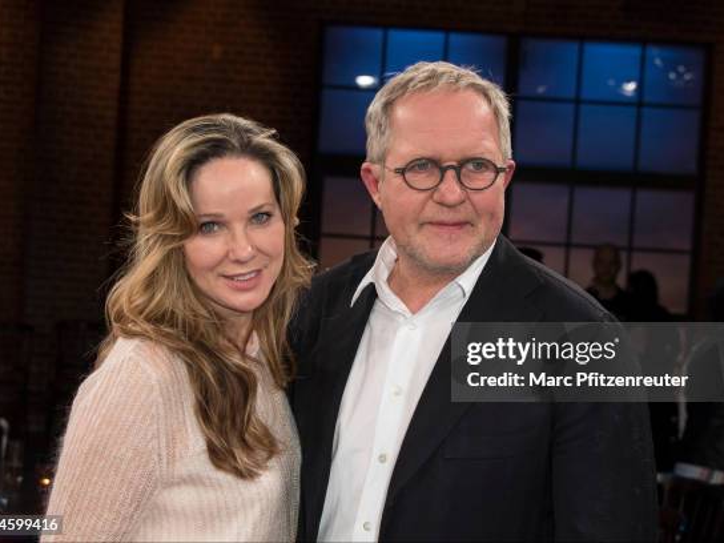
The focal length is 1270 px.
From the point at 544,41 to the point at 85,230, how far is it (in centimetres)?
388

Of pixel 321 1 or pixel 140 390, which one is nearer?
pixel 140 390

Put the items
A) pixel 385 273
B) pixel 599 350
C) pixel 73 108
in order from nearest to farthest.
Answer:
pixel 599 350, pixel 385 273, pixel 73 108

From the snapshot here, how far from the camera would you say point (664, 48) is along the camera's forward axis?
9.99 m

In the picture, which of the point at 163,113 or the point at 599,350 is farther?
the point at 163,113

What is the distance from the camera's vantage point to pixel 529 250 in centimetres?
690

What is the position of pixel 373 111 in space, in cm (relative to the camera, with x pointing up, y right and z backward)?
(29, 2, -230)

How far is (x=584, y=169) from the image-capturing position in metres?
10.0

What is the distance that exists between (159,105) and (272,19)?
1.13 metres

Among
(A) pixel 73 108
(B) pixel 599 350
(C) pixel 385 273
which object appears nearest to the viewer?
(B) pixel 599 350

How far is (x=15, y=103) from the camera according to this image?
360 inches

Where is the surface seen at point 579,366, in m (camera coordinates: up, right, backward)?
(-0.15, 0.35, -2.02)

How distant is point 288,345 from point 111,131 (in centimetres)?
755

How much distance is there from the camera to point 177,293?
7.30 ft

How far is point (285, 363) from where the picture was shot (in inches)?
94.2

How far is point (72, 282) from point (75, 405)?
7.87m

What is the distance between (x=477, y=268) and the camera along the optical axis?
87.9 inches

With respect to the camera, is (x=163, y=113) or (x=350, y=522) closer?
(x=350, y=522)

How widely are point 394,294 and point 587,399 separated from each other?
465 millimetres

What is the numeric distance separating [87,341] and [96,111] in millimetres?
1747

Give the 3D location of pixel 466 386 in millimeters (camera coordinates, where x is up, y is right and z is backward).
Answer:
(-193, 175, -2119)

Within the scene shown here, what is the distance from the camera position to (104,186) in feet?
31.8

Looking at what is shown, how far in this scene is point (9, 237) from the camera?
927 cm
